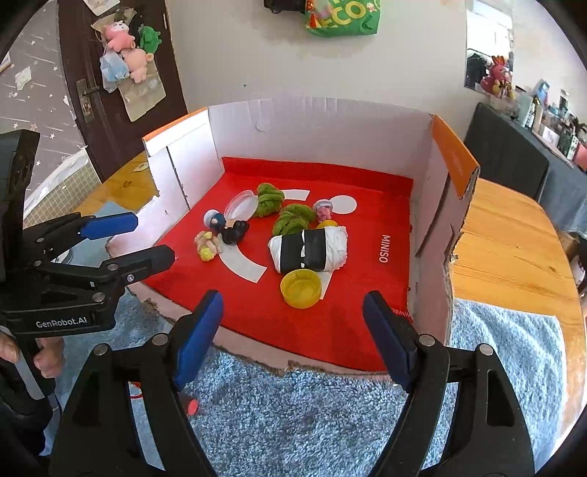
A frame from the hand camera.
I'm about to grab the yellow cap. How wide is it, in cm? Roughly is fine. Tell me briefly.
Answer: A gripper closing on the yellow cap needs an opening of about 3 cm.
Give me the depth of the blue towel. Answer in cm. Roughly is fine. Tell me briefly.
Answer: The distance from the camera to the blue towel is 11 cm.
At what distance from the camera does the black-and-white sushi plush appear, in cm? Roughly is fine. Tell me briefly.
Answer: In camera coordinates, the black-and-white sushi plush has a depth of 18 cm.
